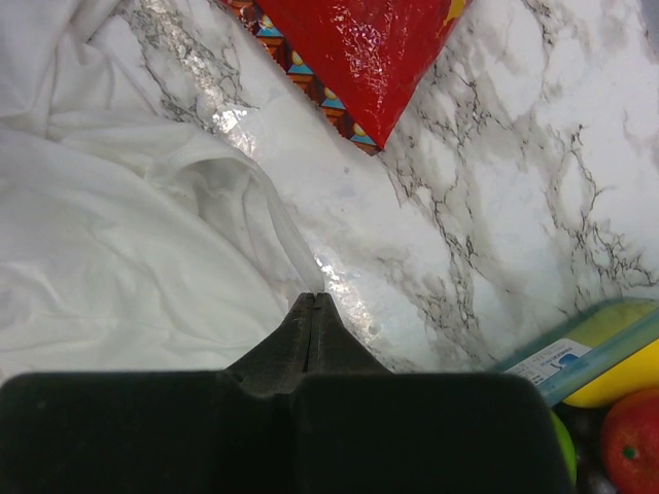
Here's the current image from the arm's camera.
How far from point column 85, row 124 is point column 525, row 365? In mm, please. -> roughly 334 mm
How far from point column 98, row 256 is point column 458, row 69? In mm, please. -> roughly 278 mm
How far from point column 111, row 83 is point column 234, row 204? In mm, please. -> roughly 106 mm
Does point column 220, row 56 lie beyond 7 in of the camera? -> yes
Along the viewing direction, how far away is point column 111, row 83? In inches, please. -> roughly 10.0 in
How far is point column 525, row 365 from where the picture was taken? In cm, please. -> roughly 28.2 cm
